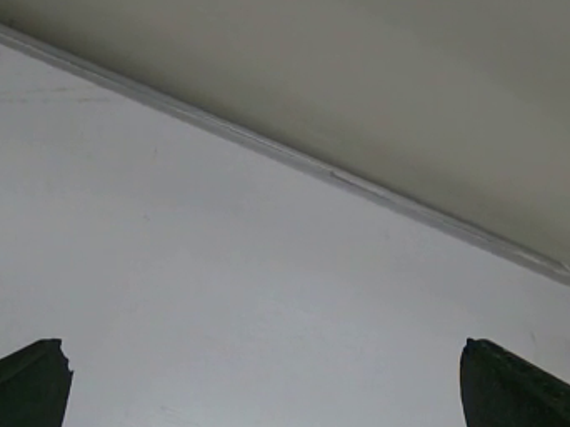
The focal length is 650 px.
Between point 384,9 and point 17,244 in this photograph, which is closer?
point 17,244

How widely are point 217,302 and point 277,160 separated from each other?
23.2 centimetres

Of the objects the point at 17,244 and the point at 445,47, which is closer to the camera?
the point at 17,244

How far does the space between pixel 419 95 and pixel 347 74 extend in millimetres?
91

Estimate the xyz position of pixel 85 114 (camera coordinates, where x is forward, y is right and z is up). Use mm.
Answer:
(734, -220, 108)

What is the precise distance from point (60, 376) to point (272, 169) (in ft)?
2.21

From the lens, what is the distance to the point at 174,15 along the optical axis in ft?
2.47

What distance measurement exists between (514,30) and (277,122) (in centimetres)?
29.8

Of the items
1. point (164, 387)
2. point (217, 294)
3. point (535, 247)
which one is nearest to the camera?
point (164, 387)

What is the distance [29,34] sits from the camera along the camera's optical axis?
78.9 centimetres

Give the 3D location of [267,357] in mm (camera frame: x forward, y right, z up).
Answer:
(653, -18, -147)

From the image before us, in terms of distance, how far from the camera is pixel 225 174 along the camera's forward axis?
30.48 inches

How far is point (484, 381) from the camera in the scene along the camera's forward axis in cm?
12.8

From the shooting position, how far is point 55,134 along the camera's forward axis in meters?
0.70

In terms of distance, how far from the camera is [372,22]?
0.73 m

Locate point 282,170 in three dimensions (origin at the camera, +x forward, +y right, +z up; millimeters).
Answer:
(820, -3, 51)

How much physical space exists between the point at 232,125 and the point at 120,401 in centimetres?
39.0

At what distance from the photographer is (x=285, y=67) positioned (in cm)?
78.7

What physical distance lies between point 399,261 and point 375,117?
0.594 ft

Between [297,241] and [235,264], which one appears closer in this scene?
[235,264]

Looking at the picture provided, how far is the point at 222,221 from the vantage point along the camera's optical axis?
2.397ft

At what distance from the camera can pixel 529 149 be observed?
0.84 m

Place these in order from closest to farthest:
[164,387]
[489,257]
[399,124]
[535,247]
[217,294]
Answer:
[164,387], [217,294], [399,124], [489,257], [535,247]
